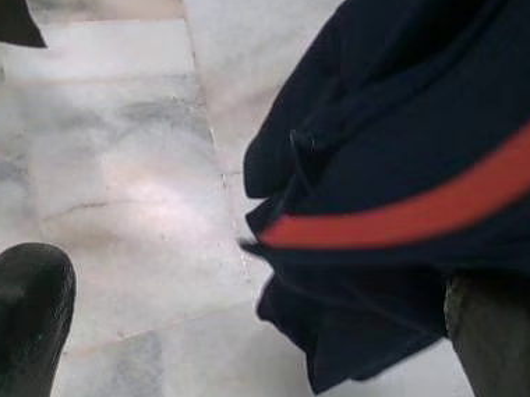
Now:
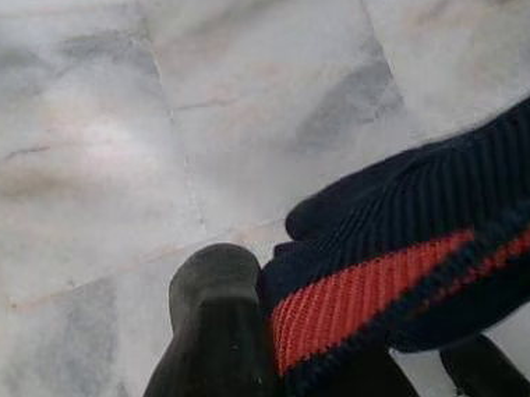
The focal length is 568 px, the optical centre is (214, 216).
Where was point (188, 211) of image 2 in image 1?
[236, 270]
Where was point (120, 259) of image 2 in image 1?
[168, 314]
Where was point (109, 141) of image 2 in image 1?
[164, 200]
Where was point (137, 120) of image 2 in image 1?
[191, 182]
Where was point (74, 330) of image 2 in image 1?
[120, 380]
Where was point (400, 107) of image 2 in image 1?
hidden
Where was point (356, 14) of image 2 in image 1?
hidden
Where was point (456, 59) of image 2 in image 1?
hidden
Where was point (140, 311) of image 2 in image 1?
[185, 365]
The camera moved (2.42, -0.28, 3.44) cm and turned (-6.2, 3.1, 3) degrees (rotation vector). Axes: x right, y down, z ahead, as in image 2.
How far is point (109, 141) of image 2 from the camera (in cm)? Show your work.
Match in image 1: (164, 200)
Lens distortion: small
Without the rotation = (164, 200) rotated by (6.2, -3.1, -3) degrees = (130, 141)
Shift in x = 130 - 109 = 21 px
Pixels from centre = 130 - 214 = -84 px
Depth = (focal length · move right - pixels from centre · move ahead) / shift = (568 · 2.42 - (-84) · 3.44) / 21 = (1374.56 - (-288.96)) / 21 = 1663.52 / 21 = 79.2 cm
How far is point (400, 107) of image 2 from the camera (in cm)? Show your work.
Match in image 1: hidden, so can't triangulate
Depth by eye ≈ 81.2 cm
